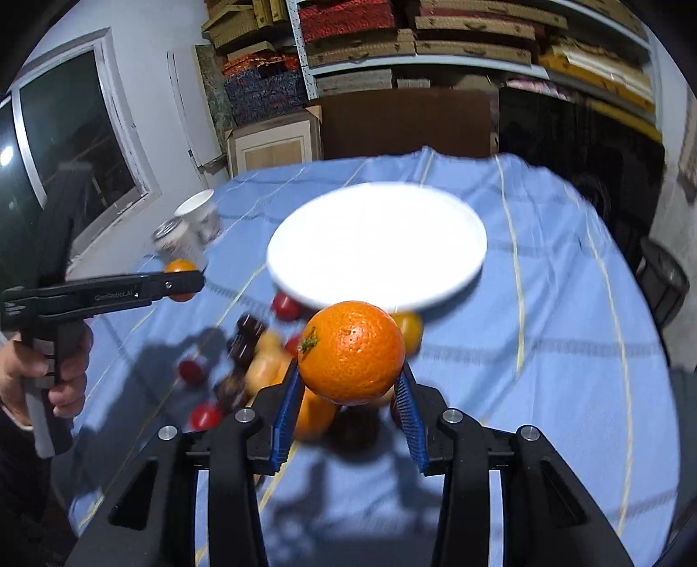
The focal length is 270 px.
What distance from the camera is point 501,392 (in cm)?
17.8

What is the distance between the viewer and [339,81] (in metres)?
1.02

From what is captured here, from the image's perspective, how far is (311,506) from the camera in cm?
14.5

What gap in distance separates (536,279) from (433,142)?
3.602ft

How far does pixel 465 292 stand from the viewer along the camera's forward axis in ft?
0.85

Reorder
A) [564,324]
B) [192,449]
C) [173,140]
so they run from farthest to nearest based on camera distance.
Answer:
[173,140]
[564,324]
[192,449]

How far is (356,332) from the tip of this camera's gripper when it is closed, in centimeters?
3.9

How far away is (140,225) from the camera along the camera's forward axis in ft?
3.41

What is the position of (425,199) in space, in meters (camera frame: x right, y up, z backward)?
(0.108, 0.139, -0.355)

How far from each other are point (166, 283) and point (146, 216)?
1.36 m

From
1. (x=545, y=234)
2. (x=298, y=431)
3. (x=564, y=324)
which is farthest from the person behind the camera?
(x=545, y=234)

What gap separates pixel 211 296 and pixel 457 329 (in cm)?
29.6

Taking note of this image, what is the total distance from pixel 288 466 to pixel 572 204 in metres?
0.55

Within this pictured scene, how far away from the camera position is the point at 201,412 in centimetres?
18.2

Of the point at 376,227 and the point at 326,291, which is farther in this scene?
the point at 376,227

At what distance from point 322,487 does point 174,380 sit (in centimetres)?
19.3

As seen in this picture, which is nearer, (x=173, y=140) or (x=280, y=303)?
(x=280, y=303)

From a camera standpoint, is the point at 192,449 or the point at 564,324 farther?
the point at 564,324

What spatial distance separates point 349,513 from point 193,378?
18.9 cm

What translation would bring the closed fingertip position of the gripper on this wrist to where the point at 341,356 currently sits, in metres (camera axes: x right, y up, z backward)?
(-0.004, 0.015, 0.034)

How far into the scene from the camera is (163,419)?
20.3cm

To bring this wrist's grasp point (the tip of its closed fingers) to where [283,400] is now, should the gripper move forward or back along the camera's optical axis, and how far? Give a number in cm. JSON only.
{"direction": "back", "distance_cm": 4.6}

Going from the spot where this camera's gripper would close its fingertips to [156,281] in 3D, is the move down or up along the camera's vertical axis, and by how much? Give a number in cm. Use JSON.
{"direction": "up", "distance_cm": 4.8}

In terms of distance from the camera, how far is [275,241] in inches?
12.59

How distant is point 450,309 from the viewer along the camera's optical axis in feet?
0.81

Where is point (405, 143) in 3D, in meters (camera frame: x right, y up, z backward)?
(0.263, 0.731, -1.110)

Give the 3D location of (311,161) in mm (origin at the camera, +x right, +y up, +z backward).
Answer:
(-202, 701, -1247)
